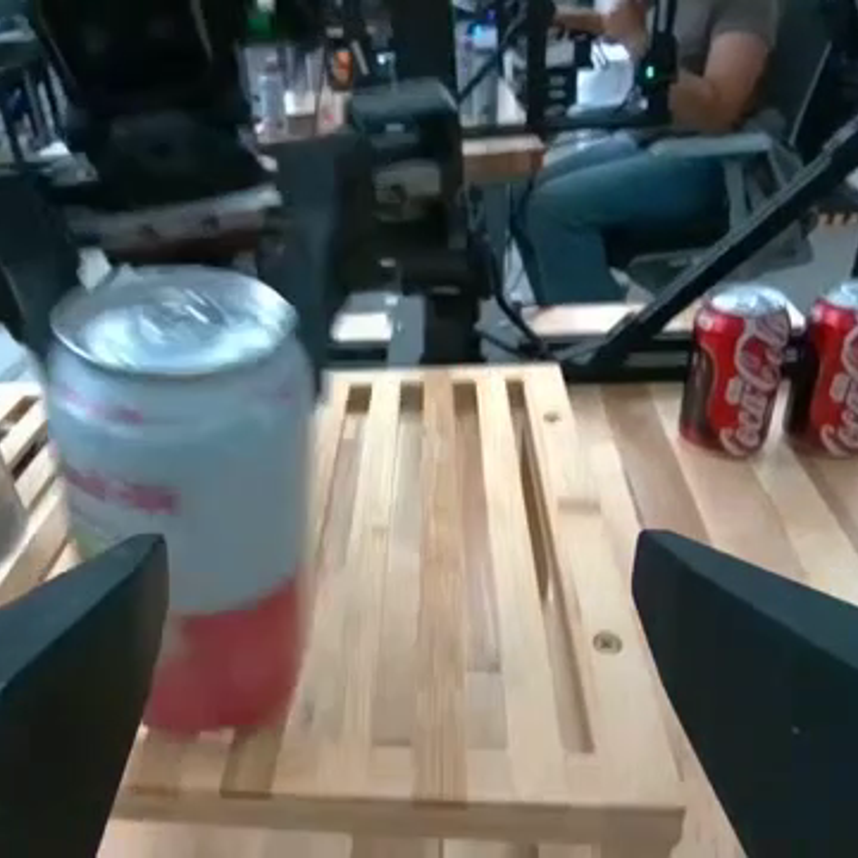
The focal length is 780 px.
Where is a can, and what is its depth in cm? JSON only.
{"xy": [177, 365], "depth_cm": 17.5}
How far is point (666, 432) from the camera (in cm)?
64.9
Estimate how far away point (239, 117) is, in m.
0.246
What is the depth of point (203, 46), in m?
0.227
